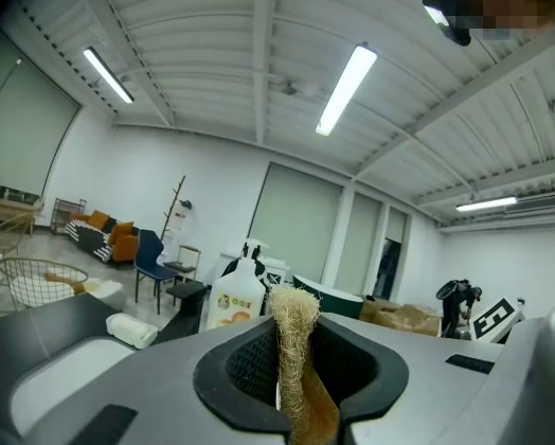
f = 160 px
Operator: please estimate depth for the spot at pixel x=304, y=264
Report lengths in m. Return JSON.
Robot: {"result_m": 2.96}
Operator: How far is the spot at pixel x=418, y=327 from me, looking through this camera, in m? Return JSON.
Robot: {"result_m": 1.35}
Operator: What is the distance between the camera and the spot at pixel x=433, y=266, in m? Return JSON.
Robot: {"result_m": 2.95}
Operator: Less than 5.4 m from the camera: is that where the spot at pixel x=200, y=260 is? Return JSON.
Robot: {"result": true}
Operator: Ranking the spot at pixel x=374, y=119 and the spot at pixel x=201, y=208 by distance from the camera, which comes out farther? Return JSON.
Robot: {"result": "spot at pixel x=201, y=208"}
